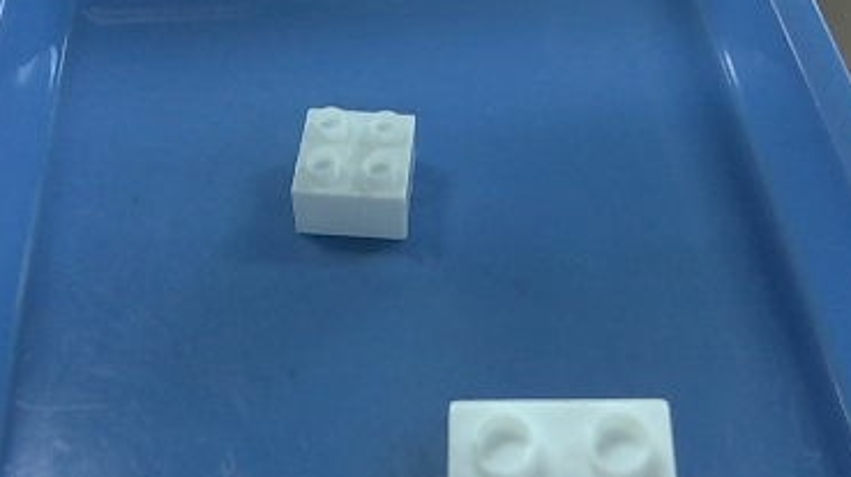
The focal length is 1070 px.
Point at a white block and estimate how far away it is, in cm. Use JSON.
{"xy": [351, 173], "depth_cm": 29.9}
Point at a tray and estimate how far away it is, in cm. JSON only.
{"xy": [146, 411], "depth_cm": 27.2}
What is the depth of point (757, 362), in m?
0.289
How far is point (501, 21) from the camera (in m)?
0.371
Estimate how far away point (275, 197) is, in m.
0.318
